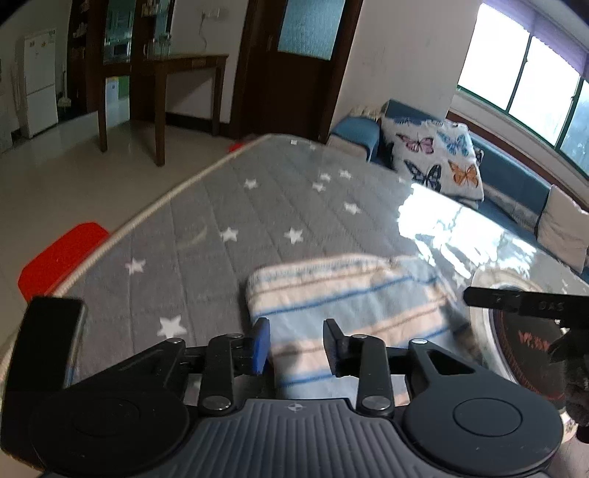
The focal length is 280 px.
Let me check the distance from the butterfly pillow at [438, 162] to the spot at [508, 135].
Answer: 1.31 m
Let me check the distance from the grey star-patterned mattress at [228, 206] to the spot at [370, 39].
Answer: 1.86 m
Let me check the distance from the spot at [505, 357] to the spot at [125, 85].
Answer: 4.67 m
Let me check the distance from the spot at [151, 210] to the spot at [459, 414].
Answer: 0.37 m
Compute the depth of the grey star-patterned mattress at [228, 206] in camera coordinates.
Answer: 0.35 m
the butterfly pillow at [438, 162] or the spot at [125, 85] nearer to camera
Answer: the butterfly pillow at [438, 162]
What's farther from the viewpoint: the spot at [505, 357] or the spot at [120, 88]?
Answer: the spot at [120, 88]
